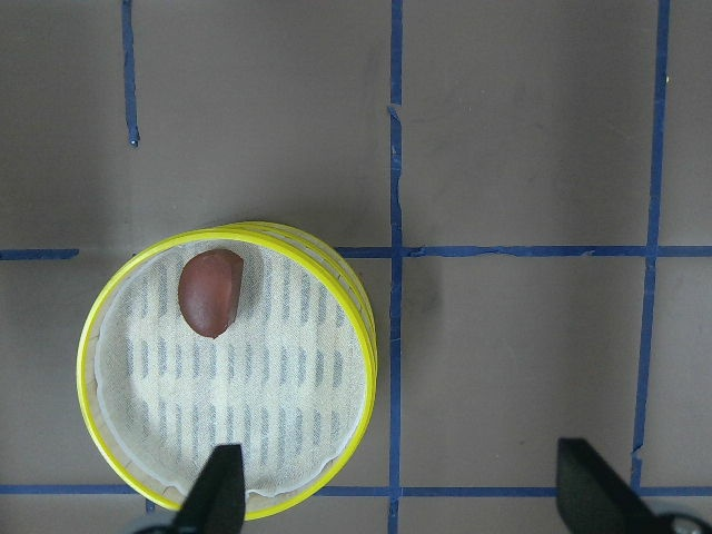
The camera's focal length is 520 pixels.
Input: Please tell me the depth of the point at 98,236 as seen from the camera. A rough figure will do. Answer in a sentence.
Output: The point at 98,236 is at a depth of 49 cm.
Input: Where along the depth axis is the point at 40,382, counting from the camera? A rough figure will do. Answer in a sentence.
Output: From the viewpoint of this photo, the point at 40,382 is 51 cm away.
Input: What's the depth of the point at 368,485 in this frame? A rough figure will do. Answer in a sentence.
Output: The distance between the lens and the point at 368,485 is 51 cm.
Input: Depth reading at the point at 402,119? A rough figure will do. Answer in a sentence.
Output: The z-distance from the camera to the point at 402,119 is 47 cm.
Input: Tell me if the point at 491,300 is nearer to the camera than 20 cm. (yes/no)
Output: no
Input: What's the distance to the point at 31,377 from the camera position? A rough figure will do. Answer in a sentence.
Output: Looking through the camera, the point at 31,377 is about 51 cm away.
